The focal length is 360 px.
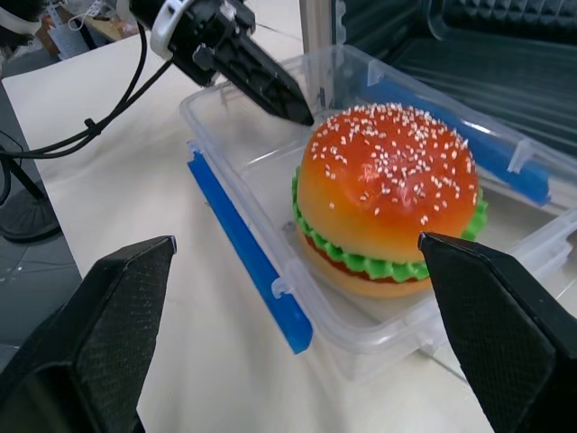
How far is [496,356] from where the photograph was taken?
2.66 inches

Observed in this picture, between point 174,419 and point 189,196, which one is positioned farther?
point 189,196

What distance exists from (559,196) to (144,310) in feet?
0.728

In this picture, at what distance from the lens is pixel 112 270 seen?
0.236 ft

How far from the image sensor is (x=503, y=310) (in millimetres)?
65

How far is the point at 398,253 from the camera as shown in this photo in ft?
0.559

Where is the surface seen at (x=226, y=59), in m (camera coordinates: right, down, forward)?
(-0.038, -0.105, 0.237)

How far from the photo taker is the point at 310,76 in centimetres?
27.6

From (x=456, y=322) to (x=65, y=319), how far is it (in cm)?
8.1

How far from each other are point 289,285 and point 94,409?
99 mm

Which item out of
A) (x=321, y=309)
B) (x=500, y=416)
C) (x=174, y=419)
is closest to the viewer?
(x=500, y=416)

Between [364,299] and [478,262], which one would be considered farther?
[364,299]

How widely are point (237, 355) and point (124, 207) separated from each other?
0.176 m

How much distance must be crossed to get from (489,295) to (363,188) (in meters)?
0.102

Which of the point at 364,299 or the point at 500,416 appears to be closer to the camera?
the point at 500,416

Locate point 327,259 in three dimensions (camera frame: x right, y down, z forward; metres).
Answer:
(0.026, 0.025, 0.208)

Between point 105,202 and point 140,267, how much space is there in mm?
271

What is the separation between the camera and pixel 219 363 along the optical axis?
20.5cm

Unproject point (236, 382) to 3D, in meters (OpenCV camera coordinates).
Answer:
(-0.026, 0.093, 0.197)

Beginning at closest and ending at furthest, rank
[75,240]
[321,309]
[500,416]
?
[500,416] → [321,309] → [75,240]

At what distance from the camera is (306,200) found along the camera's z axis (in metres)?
0.189

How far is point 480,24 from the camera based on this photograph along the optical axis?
337 millimetres

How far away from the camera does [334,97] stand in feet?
0.979
